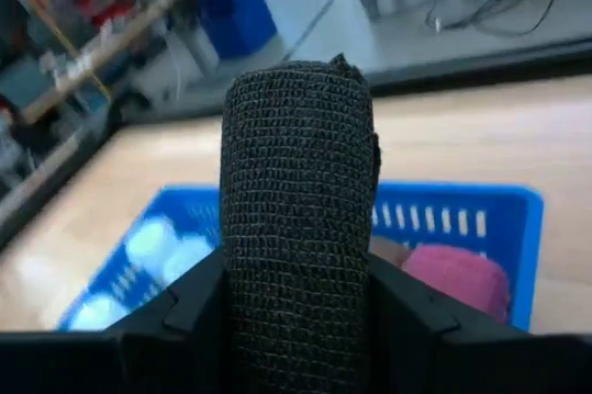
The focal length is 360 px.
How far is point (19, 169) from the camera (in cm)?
187.1
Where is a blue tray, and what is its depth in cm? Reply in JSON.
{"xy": [480, 207], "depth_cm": 15.1}
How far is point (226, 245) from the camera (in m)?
0.088
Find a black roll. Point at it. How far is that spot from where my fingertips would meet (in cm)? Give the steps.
Where the fingertips would meet: pixel (284, 258), depth ≈ 10.9 cm
Black roll: pixel (300, 197), depth ≈ 8.3 cm
Forward = object depth − fingertip depth = 8.3 − 10.9 = -2.6 cm
Right of the fingertips ≈ 0.1 cm
Down from the fingertips ≈ -1.9 cm
Distance = √(forward² + right² + down²) = √((-2.6)² + 0.1² + (-1.9)²) = 3.2 cm
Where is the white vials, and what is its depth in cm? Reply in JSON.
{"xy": [155, 246], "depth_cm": 23.0}
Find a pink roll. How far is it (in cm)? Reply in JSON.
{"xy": [451, 278], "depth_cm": 13.1}
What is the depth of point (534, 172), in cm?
20.4
